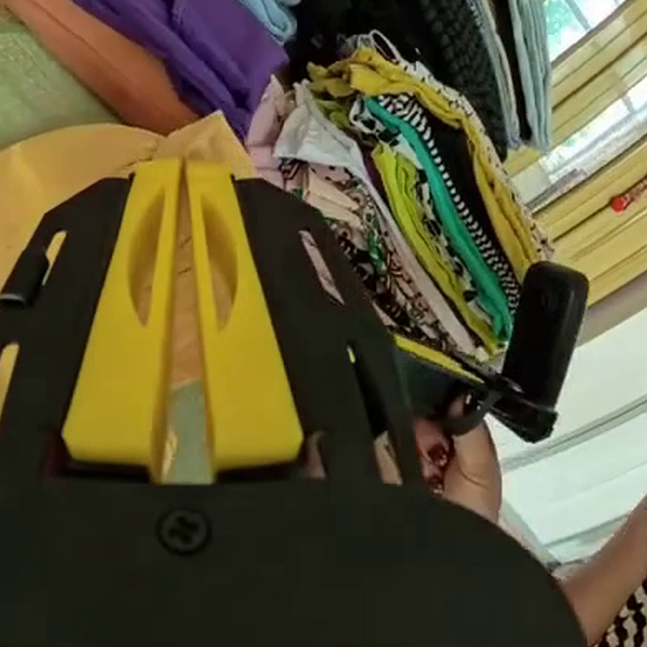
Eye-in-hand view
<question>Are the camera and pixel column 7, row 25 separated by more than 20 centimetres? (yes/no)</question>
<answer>yes</answer>
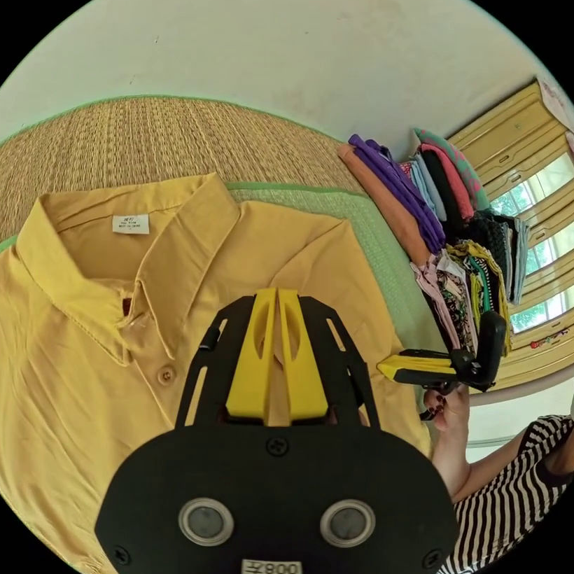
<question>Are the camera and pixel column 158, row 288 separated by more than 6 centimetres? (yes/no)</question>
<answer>yes</answer>
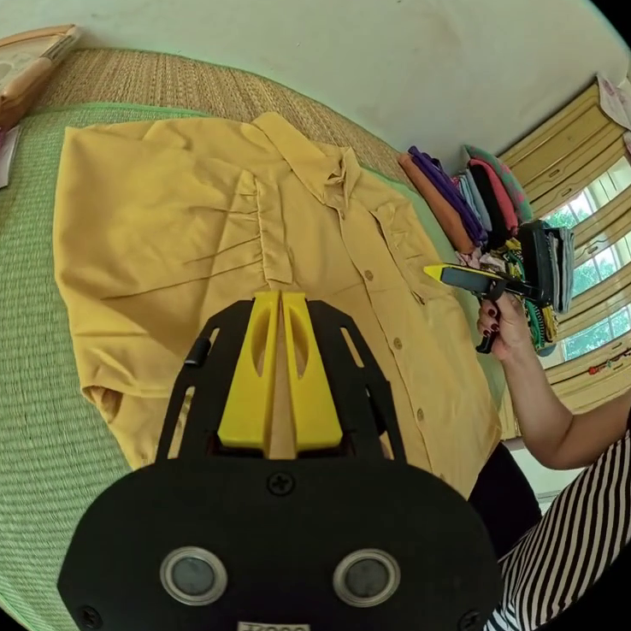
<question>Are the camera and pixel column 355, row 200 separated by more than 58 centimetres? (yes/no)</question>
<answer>no</answer>
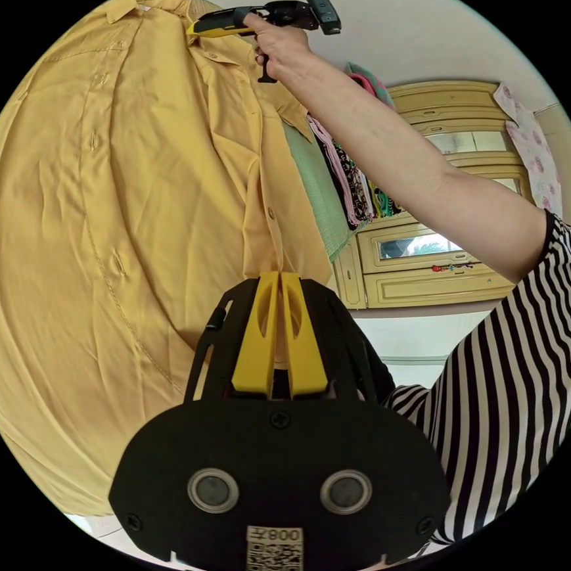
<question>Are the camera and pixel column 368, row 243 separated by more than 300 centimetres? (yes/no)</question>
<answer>no</answer>
